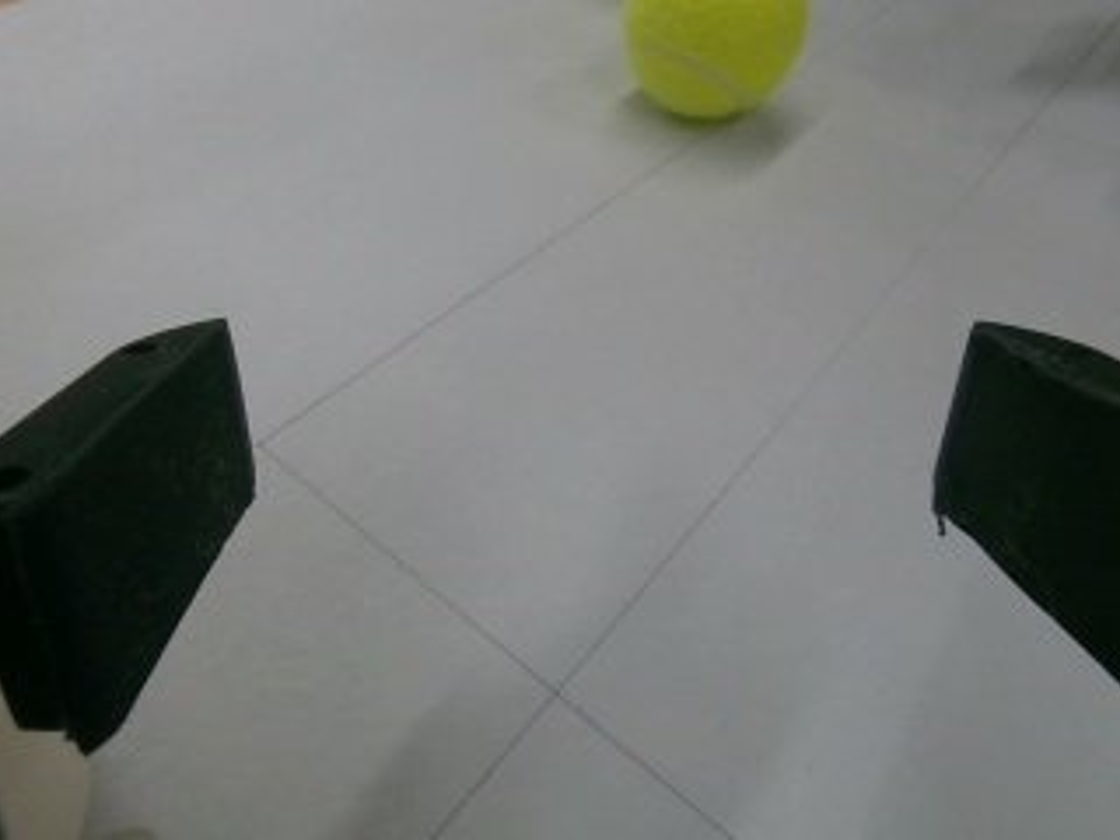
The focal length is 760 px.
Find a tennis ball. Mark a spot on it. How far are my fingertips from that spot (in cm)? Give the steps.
Where the fingertips would meet: at (578, 387), depth ≈ 10.8 cm
Tennis ball: at (712, 47), depth ≈ 25.6 cm
Ahead = object depth - fingertip depth = 25.6 - 10.8 = 14.8 cm
Right of the fingertips ≈ 5.2 cm
Down from the fingertips ≈ -12.2 cm
Distance = sqrt(ahead^2 + right^2 + down^2) = sqrt(14.8^2 + 5.2^2 + (-12.2)^2) = 19.9 cm
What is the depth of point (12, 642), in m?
0.062
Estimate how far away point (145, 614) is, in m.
0.074
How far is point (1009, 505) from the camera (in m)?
0.081
